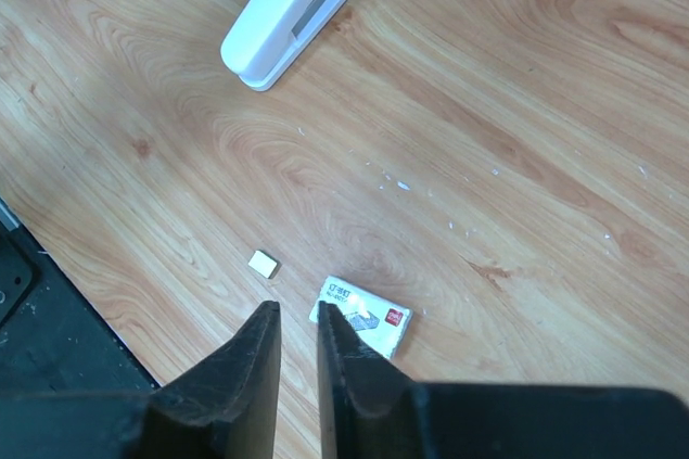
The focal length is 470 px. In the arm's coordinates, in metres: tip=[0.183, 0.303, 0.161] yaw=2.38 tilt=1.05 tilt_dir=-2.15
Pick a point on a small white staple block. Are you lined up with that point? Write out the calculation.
Small white staple block: pixel (263, 263)
Where the gripper would land if lowered straight down: (362, 319)
Gap right in the image ≈ -0.065 m
Gap up in the image ≈ 0.038 m
Image right, in the arm's axes = (cos(yaw), sin(yaw)) = (cos(2.38), sin(2.38)) = (-0.724, 0.690)
Image up, in the arm's axes = (-sin(yaw), cos(yaw)) = (-0.690, -0.724)
Move = gap right × image right + gap up × image up = -0.065 × (-0.724, 0.690) + 0.038 × (-0.690, -0.724) = (0.021, -0.072) m
Goal = tip + move = (0.183, 0.303) + (0.021, -0.072) = (0.204, 0.231) m
Length of the move = √(0.021² + (-0.072)²) = 0.075 m
Lined up (within 0.02 m)? 0.075 ≥ 0.02, so no
